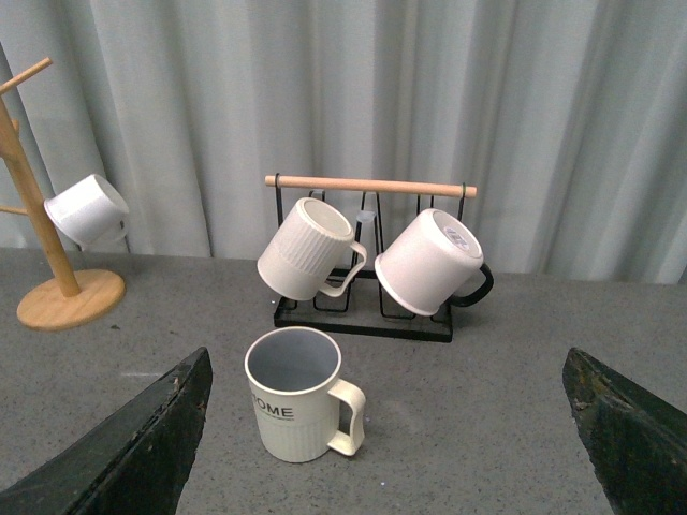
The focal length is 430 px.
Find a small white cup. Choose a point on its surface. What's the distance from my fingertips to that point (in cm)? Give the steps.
Where the fingertips would meet: pixel (377, 358), depth ≈ 10.0 cm
Small white cup: pixel (91, 208), depth ≈ 51.7 cm
Forward = object depth - fingertip depth = 51.7 - 10.0 = 41.7 cm
Right of the fingertips ≈ -31.6 cm
Down from the fingertips ≈ -8.9 cm
Distance = √(forward² + right² + down²) = √(41.7² + (-31.6)² + (-8.9)²) = 53.1 cm
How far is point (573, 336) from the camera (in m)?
0.54
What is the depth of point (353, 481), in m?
0.37
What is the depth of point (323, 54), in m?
0.56
